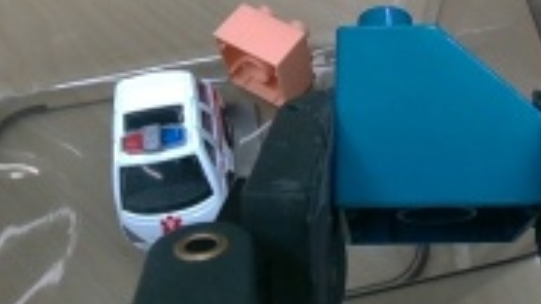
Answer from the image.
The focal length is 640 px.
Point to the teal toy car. The camera can't see the teal toy car from here.
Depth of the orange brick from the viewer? 24.9 centimeters
